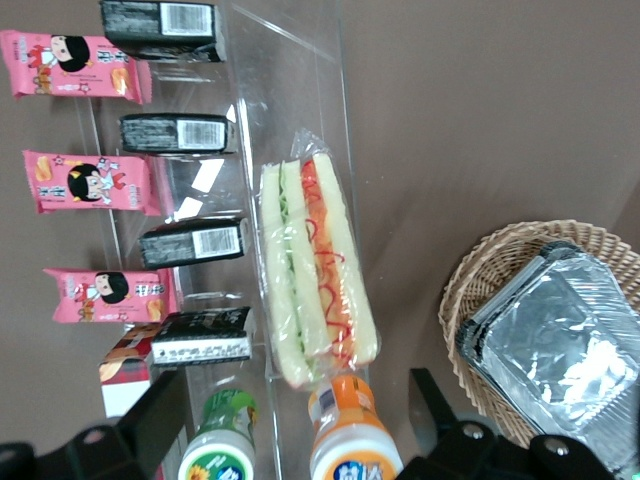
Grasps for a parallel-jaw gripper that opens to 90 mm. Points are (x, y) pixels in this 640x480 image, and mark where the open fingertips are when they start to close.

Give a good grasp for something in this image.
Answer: [[186, 104], [190, 171]]

